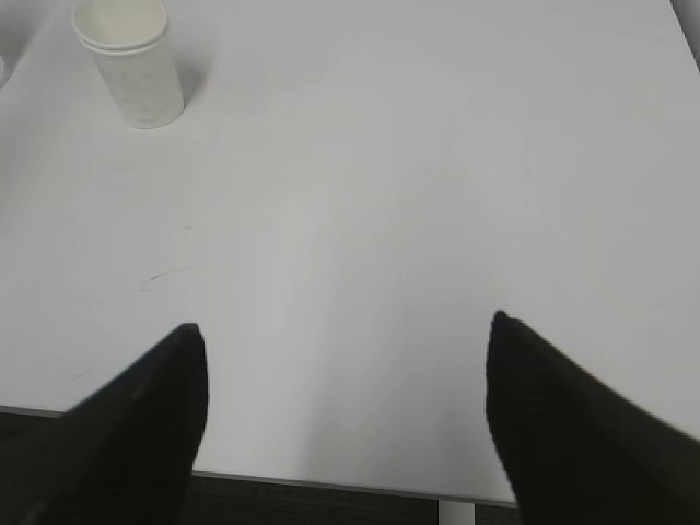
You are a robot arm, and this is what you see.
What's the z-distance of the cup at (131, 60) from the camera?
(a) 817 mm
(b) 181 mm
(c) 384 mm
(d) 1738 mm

(c) 384 mm

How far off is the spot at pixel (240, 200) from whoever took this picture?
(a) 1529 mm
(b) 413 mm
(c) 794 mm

(b) 413 mm

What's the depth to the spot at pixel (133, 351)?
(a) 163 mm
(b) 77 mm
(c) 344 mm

(c) 344 mm

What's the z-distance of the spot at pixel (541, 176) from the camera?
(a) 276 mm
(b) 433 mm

(b) 433 mm

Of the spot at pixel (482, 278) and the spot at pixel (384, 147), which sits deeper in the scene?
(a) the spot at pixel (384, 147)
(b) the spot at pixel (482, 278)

(a) the spot at pixel (384, 147)

